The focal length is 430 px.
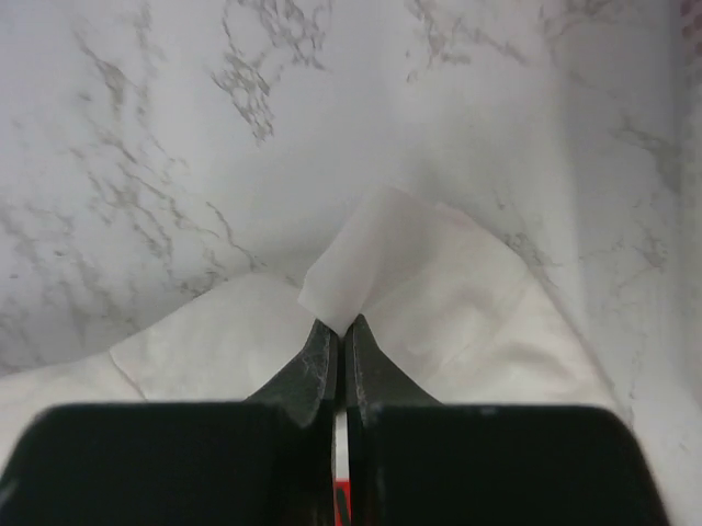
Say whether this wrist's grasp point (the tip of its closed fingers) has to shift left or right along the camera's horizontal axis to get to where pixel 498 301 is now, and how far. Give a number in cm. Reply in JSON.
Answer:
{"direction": "right", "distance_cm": 8.2}

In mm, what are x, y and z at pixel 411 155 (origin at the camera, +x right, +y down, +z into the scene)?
(34, -58, 229)

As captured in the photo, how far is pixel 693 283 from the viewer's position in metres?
0.216

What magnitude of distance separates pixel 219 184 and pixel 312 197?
0.055 meters

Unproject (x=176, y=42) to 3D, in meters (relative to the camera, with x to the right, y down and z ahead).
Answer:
(-0.097, -0.124, 0.238)

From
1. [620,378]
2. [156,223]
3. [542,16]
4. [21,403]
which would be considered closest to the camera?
[542,16]

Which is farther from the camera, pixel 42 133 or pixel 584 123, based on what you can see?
pixel 42 133

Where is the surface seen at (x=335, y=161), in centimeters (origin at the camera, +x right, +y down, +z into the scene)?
(-0.8, -5.6, 23.6)

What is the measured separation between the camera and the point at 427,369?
0.233 meters

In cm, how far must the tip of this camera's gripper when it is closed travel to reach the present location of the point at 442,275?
9.1

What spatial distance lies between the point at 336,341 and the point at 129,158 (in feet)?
0.667

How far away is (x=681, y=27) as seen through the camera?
203 mm

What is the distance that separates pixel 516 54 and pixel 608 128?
6.0 centimetres

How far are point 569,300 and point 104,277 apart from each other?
27.4 centimetres

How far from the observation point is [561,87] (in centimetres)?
21.4

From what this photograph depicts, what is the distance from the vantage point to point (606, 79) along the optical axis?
8.30 inches

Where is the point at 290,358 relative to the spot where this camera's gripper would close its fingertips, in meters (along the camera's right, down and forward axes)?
(-0.032, 0.034, 0.100)

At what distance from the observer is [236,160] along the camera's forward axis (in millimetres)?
243

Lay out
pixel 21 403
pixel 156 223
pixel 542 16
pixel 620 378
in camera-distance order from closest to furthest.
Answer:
pixel 542 16, pixel 620 378, pixel 156 223, pixel 21 403

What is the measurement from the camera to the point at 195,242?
0.834 ft

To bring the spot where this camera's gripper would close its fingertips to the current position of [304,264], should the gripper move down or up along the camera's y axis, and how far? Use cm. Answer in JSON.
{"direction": "up", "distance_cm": 2.0}

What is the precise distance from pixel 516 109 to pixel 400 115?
59 mm

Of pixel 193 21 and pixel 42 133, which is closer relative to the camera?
pixel 193 21

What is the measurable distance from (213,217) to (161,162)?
44 mm

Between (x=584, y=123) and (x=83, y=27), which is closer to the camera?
(x=584, y=123)

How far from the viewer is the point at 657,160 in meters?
0.213

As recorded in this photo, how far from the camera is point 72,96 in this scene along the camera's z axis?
0.825 feet
